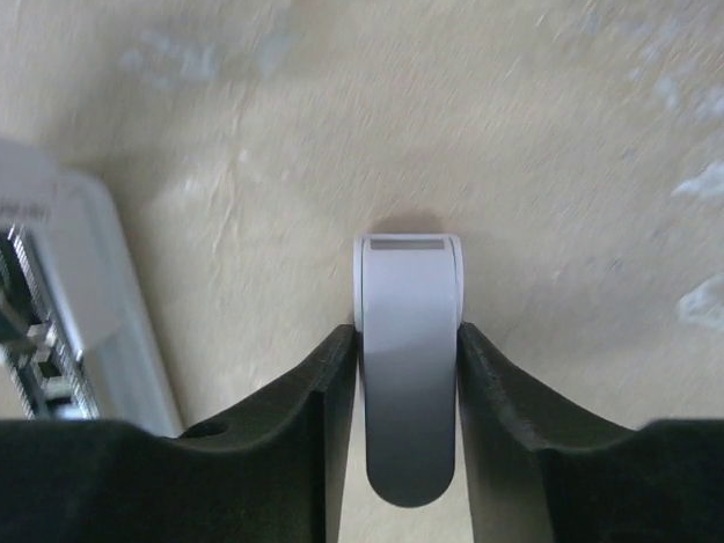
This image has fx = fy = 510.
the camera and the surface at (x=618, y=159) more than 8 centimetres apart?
Yes.
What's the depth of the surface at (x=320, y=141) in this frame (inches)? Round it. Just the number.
5
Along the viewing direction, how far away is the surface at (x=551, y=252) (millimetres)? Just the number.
143
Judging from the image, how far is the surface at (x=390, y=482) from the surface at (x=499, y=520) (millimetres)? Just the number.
48
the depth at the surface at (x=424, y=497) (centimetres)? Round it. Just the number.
12
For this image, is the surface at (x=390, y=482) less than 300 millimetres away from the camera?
Yes.
